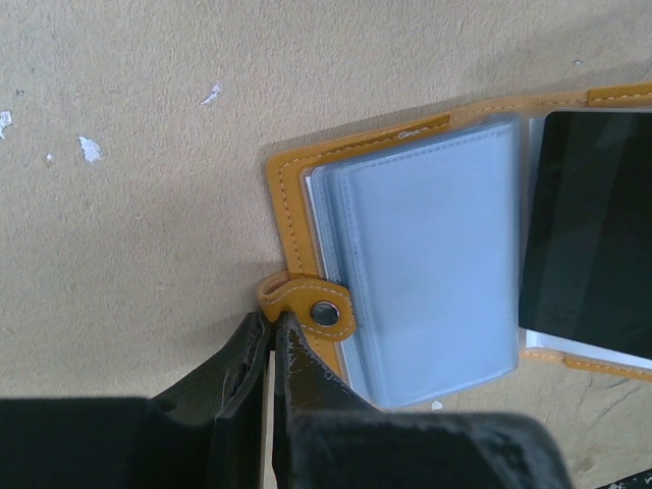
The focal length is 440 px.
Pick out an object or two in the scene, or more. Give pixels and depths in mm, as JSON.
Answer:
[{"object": "black credit card", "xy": [622, 245], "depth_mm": 136}]

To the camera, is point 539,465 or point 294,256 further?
point 294,256

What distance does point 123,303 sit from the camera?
0.135 metres

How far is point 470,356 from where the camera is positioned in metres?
0.161

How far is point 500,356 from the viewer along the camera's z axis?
16.3cm

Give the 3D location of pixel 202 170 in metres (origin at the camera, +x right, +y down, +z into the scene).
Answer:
(-0.036, -0.022, 0.126)

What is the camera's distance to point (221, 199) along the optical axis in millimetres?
131

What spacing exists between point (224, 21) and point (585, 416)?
0.235 m

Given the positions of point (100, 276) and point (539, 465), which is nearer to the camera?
point (539, 465)

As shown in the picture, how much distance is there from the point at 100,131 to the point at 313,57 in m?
0.062

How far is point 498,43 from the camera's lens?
0.449ft

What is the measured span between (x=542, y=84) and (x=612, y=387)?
15.5cm

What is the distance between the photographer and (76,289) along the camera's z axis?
129 mm

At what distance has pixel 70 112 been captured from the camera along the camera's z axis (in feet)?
0.365

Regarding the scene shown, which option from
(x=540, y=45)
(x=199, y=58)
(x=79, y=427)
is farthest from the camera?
(x=540, y=45)

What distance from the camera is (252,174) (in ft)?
0.429

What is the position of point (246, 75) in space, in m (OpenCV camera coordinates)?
(-0.022, -0.047, 0.120)

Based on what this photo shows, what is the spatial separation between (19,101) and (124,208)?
0.037 m
